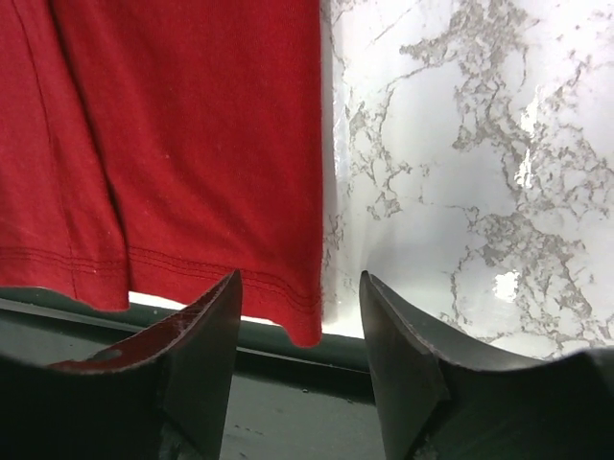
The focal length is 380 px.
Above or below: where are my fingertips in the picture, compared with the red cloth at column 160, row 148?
Below.
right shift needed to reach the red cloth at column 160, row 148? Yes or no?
No.
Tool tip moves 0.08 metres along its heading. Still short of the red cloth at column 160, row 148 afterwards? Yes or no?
No.
